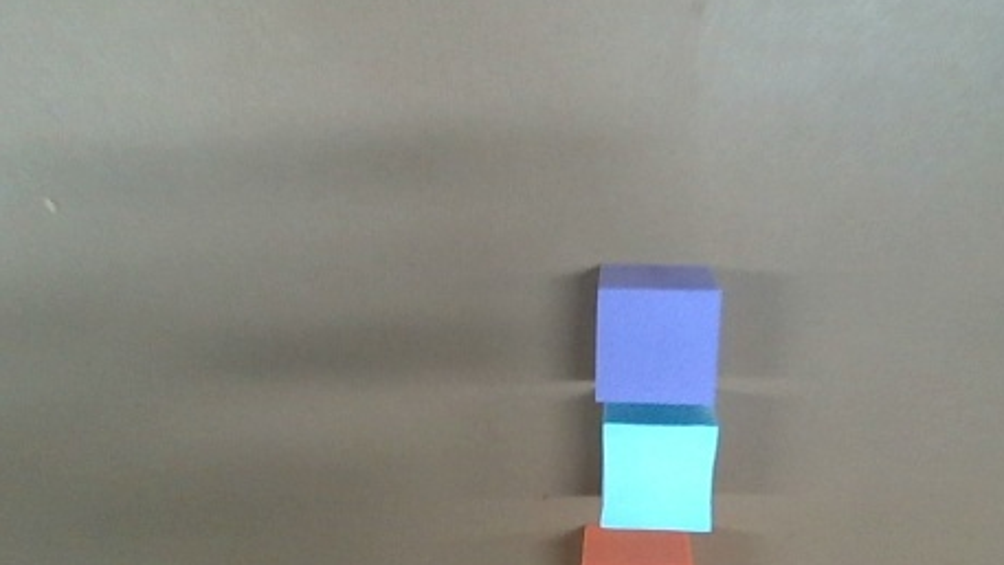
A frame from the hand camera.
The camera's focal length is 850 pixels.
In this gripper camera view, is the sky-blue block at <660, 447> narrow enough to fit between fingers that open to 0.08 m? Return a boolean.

True

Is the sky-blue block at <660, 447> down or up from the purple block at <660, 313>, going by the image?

down

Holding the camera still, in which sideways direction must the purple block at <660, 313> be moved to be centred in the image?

left

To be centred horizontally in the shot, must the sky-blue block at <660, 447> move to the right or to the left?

left

